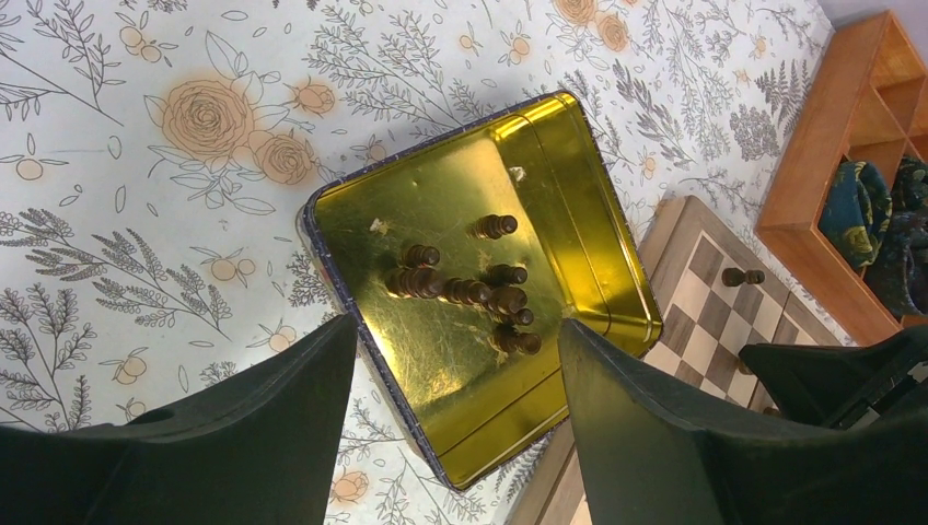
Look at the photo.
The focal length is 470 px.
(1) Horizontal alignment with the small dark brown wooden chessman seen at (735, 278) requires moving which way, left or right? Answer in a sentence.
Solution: With respect to the fingers, the small dark brown wooden chessman seen at (735, 278) is located on the right.
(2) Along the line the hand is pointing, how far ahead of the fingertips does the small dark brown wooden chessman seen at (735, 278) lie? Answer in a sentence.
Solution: The forward offset of the small dark brown wooden chessman seen at (735, 278) from the gripper's fingertips along the gripper's pointing direction is 14.7 centimetres.
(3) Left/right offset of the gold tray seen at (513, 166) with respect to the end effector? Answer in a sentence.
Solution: The lateral offset of the gold tray seen at (513, 166) from the gripper fingertips is 3.3 centimetres to the right.
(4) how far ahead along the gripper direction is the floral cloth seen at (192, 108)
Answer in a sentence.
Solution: Along where the gripper points, the separation between its tips and the floral cloth seen at (192, 108) is 13.0 centimetres.
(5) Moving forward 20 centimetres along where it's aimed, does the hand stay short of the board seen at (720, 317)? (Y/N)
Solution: N
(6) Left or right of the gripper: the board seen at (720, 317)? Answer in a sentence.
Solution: The board seen at (720, 317) is positioned to the gripper's right.
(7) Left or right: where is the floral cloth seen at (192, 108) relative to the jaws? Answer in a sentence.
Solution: In the photo, the floral cloth seen at (192, 108) is found to the left of the gripper.
